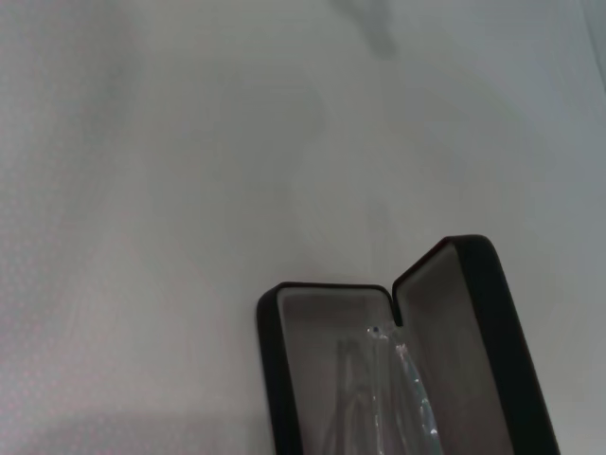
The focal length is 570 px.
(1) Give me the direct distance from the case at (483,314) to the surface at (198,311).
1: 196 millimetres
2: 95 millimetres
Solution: 2
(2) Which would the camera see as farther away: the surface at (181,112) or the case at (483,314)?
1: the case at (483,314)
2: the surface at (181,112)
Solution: 2
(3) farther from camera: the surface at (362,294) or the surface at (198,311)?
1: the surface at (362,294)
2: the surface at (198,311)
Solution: 1
